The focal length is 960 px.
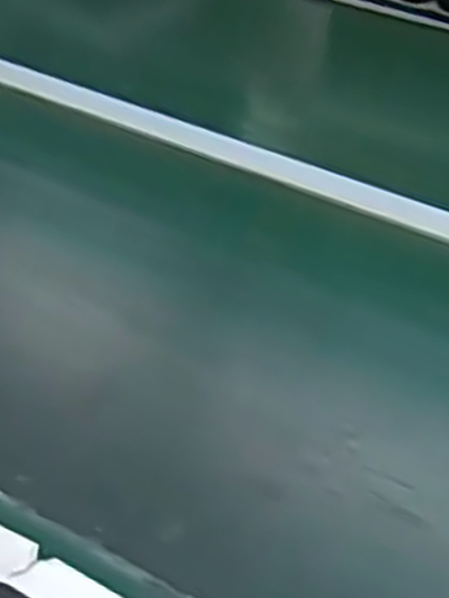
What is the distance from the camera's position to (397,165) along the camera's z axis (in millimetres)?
1835

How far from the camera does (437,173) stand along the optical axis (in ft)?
5.967

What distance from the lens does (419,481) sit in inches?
27.66

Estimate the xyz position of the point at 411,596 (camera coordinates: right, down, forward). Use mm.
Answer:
(126, 200, 645)

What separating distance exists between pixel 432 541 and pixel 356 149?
1261 millimetres

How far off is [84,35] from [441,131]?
675 millimetres

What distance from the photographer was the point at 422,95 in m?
1.747

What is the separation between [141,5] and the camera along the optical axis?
65.39 inches

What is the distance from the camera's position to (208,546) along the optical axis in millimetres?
656

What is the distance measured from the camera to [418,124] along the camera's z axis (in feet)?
5.839

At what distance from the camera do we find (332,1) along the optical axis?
165.0 centimetres

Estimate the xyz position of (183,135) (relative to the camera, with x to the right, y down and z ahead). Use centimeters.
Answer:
(-5.4, -21.5, 125.4)

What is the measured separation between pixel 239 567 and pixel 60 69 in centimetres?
125.0

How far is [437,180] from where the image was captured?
182.6 centimetres

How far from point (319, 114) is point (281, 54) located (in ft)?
0.458

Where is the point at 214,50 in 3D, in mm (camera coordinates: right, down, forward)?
(-18, -456, 1748)
